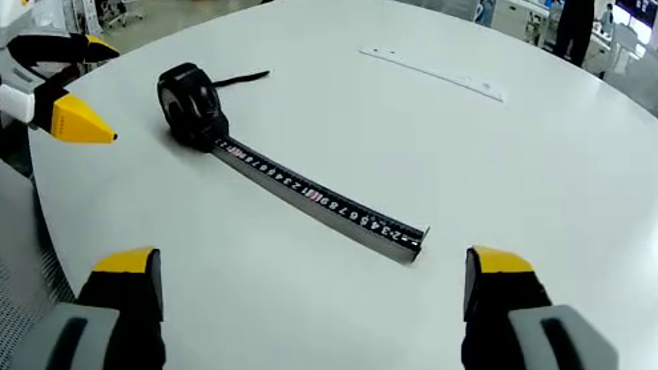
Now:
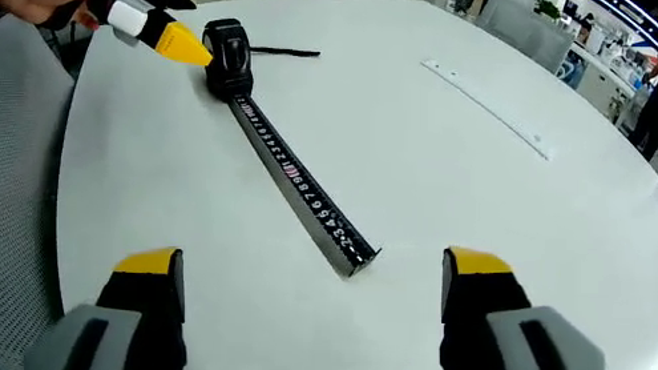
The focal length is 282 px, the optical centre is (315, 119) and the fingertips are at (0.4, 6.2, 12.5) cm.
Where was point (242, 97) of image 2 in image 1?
[223, 141]
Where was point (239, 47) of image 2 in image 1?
[208, 91]
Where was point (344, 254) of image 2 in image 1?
[402, 245]
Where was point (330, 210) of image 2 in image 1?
[368, 215]
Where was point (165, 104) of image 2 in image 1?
[146, 173]
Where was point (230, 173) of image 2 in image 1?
[247, 215]
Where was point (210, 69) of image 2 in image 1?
[178, 123]
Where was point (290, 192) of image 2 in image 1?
[324, 215]
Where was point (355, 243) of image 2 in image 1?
[404, 233]
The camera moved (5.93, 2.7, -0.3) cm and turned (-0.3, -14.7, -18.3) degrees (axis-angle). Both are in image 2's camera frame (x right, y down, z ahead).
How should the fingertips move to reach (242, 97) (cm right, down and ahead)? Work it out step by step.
In image 1: (223, 141)
Lens distortion: small
With the camera's turn undone = (223, 141) rotated by (0.3, 14.7, 18.3) degrees = (295, 121)
Disparity in x = 295 − 242 = 53 px
Pixels from centre = 295 − 315 = -20 px
Depth = (focal length × move right − pixels from centre × move ahead) / disparity = (282 × 5.93 − (-20) × (-0.3)) / 53 = (1672.26 − 6) / 53 = 1666.26 / 53 = 31.4 cm
Right of the camera = (x − centre x) × depth / focal length = (242 − 315) × 31.4 / 282 = -8.1 cm
Down from the camera = (y − centre y) × depth / focal length = (97 − 119) × 31.4 / 282 = -2.4 cm
From the fingertips = (right, down, depth) − fingertips = (-8.1, -2.4, 31.4) − (0.4, 6.2, 12.5) = (-8.5, -8.6, 18.9) cm
Is that point where the fingertips would close? no
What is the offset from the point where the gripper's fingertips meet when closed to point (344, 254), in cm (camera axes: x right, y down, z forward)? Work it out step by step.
In image 1: (402, 245)
Lens distortion: large, but it mostly cancels out here
With the camera's turn undone = (402, 245) rotated by (0.3, 14.7, 18.3) degrees = (437, 291)
Disparity in x = 437 − 344 = 93 px
Pixels from centre = 437 − 315 = 122 px
Depth = (focal length × move right − pixels from centre × move ahead) / disparity = (282 × 5.93 − 122 × (-0.3)) / 93 = (1672.26 − (-36.6)) / 93 = 1708.86 / 93 = 18.4 cm
Right of the camera ≈ 2.1 cm
Down from the camera ≈ 9.7 cm
From the fingertips = (right, down, depth) − fingertips = (2.1, 9.7, 18.4) − (0.4, 6.2, 12.5) = (1.7, 3.5, 5.9) cm
Is that point where the fingertips would close? no
